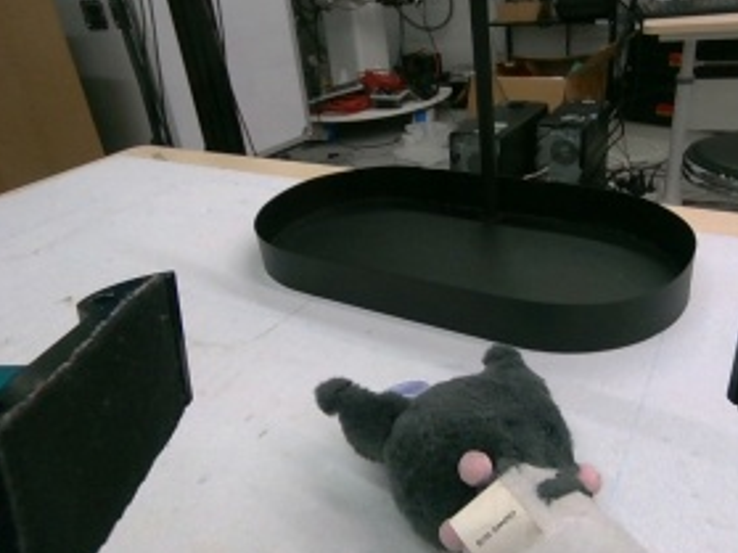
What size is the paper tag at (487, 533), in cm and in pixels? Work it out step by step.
Real span: about 1.7 cm
Edge pixels: (467, 550), (520, 506)
Apparent span = sqrt((520 - 467)^2 + (550 - 506)^2) = 69 px
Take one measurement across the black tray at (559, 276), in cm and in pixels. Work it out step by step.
Real span: about 28.5 cm
Edge pixels: (259, 225), (688, 287)
Apparent span = sqrt((688 - 259)^2 + (287 - 225)^2) = 433 px
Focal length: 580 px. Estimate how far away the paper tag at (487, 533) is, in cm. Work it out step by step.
Depth = focal length * real span / apparent span = 580 * 1.7 / 69 = 14.3 cm
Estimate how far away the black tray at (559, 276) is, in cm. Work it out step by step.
Depth = focal length * real span / apparent span = 580 * 28.5 / 433 = 38.2 cm
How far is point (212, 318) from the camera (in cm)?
35.6
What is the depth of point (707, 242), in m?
0.384
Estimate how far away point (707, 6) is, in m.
1.332
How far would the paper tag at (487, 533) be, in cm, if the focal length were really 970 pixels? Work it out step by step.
Depth = focal length * real span / apparent span = 970 * 1.7 / 69 = 23.9 cm
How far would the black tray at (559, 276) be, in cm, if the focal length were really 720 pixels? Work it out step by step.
Depth = focal length * real span / apparent span = 720 * 28.5 / 433 = 47.4 cm
